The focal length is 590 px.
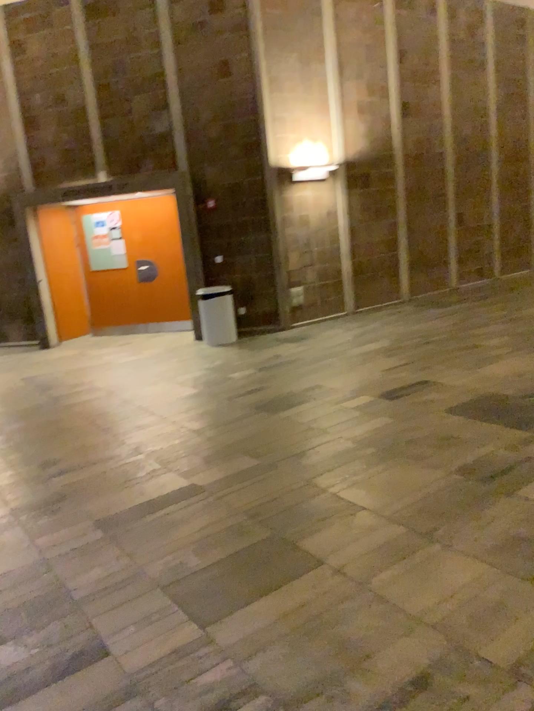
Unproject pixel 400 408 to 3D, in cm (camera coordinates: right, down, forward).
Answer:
(97, 44, 427)

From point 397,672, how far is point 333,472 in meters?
1.54

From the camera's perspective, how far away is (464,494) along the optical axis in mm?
2922

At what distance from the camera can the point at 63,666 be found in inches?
79.9

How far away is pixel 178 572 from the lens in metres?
2.50

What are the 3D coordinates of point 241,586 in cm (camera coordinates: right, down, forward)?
(-10, 96, 237)

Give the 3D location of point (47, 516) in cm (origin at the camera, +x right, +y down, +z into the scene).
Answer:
(-117, 91, 317)

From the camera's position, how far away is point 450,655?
1888 mm

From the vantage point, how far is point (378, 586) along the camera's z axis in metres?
2.28

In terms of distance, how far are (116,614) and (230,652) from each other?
0.52 m

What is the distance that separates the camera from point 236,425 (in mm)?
4316

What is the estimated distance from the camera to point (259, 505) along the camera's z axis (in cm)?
304

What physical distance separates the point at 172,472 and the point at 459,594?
6.27 ft

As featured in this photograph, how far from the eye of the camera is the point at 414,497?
296 cm

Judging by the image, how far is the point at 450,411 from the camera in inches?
161

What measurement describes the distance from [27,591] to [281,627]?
44.6 inches

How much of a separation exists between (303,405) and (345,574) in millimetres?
2238
